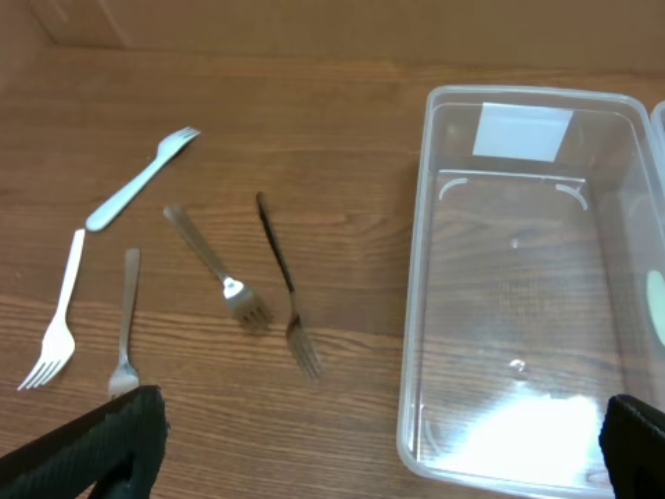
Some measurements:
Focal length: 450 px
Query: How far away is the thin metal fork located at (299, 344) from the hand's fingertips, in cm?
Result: The fingertips are 29.2 centimeters from the thin metal fork located at (299, 344).
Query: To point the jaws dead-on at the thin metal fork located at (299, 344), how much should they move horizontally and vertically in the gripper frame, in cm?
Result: To center the thin metal fork located at (299, 344) on the tool axis, the gripper moves 7.2 centimeters to the left and 16.3 centimeters down.
